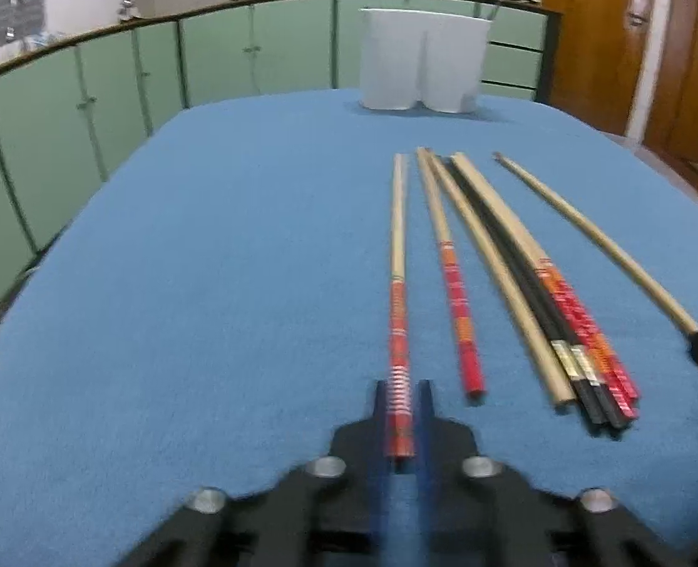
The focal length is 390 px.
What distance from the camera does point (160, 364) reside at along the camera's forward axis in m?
0.146

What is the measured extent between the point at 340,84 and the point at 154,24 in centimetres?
114.8

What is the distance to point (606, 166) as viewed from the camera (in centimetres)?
30.8

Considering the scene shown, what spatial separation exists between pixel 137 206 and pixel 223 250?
0.118 meters

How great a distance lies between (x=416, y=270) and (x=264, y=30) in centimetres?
217.7

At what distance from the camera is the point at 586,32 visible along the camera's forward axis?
1.864m

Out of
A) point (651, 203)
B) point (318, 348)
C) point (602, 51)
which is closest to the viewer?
point (318, 348)

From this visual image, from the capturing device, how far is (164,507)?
0.099 meters

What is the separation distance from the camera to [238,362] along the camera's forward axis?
146 millimetres

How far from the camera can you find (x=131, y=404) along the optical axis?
130 mm

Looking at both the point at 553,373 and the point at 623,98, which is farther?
the point at 623,98

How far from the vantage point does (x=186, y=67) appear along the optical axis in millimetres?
1920

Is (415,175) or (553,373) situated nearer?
(553,373)

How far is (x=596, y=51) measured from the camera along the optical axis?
6.354 ft

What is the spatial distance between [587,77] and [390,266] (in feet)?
9.592

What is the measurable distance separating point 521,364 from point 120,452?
0.518 ft

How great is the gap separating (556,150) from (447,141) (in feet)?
0.386

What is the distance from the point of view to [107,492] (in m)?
0.101

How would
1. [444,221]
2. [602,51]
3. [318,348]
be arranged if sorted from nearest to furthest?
1. [318,348]
2. [444,221]
3. [602,51]

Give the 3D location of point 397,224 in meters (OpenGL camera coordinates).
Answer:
(0.027, 0.033, -0.214)

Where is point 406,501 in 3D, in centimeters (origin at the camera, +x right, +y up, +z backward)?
(1.6, -6.5, -10.1)

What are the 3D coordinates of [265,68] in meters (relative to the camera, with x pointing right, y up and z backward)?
(-0.514, 1.221, -1.918)

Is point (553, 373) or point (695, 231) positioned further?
point (695, 231)
